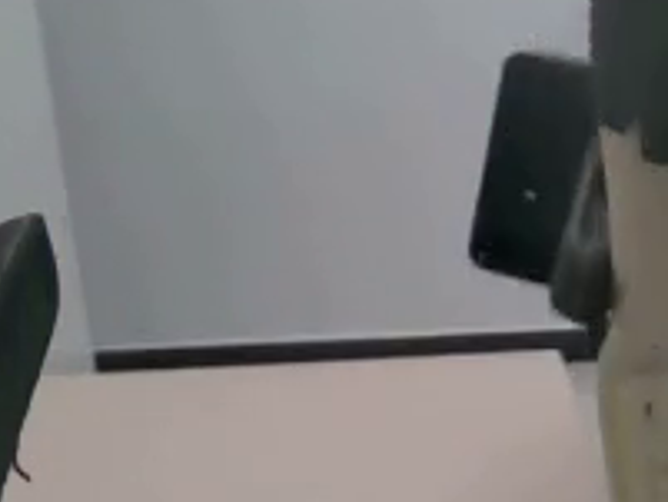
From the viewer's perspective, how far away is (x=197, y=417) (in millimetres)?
848

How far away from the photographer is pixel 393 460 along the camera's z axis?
0.77 metres

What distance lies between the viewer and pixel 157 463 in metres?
0.78

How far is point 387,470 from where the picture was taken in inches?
29.83

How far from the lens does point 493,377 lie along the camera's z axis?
2.905ft

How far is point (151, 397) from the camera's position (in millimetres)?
874

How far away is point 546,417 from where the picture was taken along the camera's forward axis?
0.82m
